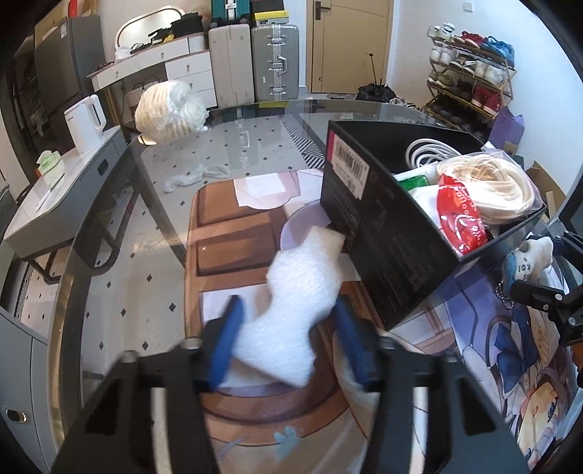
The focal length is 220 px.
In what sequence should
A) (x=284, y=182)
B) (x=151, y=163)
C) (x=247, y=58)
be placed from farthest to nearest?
(x=247, y=58), (x=151, y=163), (x=284, y=182)

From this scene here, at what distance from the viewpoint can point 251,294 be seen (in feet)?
0.439

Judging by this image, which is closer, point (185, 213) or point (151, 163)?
point (185, 213)

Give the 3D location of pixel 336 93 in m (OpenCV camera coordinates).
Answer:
(0.488, -1.554, 1.934)

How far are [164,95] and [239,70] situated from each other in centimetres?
147.7

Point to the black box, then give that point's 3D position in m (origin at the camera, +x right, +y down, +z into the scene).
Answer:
(383, 233), at (0.047, -0.004, 0.106)

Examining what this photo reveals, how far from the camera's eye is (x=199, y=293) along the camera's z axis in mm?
132

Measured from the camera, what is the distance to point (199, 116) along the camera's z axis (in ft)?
0.973

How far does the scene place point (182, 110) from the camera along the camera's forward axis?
0.853ft

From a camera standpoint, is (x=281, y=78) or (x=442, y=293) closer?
(x=442, y=293)

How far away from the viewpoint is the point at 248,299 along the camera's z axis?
0.432 feet

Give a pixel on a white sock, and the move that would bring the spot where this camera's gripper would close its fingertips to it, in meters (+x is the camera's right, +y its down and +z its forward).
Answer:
[193,177], offset (-0.105, -0.106, 0.091)

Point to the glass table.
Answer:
[109,226]

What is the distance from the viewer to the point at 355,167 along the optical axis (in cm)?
11.6

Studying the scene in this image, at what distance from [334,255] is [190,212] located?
0.127 metres

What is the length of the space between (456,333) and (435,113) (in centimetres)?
183.0

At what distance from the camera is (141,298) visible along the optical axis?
13.3 cm

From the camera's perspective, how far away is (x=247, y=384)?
9.9 centimetres

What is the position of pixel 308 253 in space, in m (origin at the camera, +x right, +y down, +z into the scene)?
(0.012, 0.007, 0.138)

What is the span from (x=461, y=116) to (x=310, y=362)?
179.9cm
